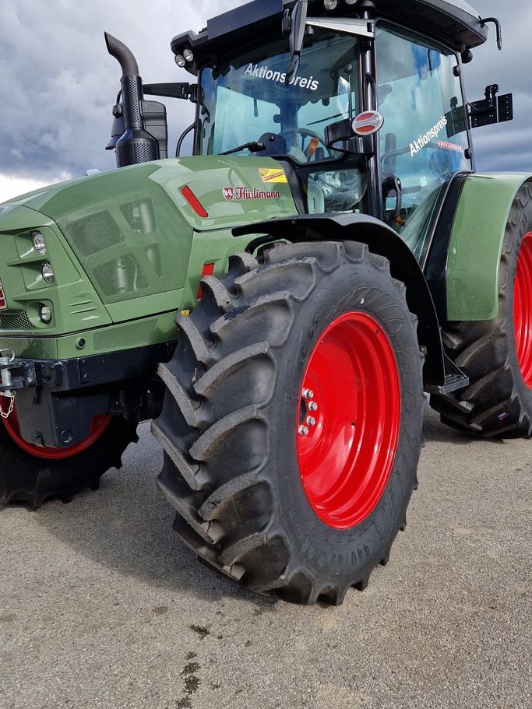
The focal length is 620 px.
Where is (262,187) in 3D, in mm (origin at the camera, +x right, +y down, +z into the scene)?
(-18, -768, 2807)

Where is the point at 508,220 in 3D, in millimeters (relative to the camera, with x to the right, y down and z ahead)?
(1337, -744, 3450)

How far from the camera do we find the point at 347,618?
210 centimetres

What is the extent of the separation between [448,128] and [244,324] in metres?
2.60

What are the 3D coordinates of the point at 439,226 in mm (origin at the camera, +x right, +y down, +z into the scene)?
(959, -710, 3436)

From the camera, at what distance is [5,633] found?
2.06 metres

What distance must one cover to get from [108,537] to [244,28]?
2.52m

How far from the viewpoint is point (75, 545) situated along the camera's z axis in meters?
2.70

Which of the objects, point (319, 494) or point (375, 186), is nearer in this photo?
point (319, 494)

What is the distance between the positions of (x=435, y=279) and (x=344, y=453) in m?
1.25

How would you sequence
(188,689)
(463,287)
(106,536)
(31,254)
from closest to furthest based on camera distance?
(188,689), (31,254), (106,536), (463,287)

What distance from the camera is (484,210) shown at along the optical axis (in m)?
3.45

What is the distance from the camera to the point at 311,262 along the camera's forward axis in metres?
2.07

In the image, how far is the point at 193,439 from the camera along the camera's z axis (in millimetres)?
1855

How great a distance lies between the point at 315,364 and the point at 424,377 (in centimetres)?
97

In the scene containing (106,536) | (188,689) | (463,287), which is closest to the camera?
(188,689)

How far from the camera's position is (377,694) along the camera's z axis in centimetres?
174

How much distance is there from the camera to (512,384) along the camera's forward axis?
11.4ft

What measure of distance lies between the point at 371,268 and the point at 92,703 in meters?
1.66

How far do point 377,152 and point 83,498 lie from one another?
7.64 feet

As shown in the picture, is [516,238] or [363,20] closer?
[363,20]

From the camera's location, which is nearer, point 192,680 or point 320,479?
point 192,680

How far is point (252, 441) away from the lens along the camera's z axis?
1.81m
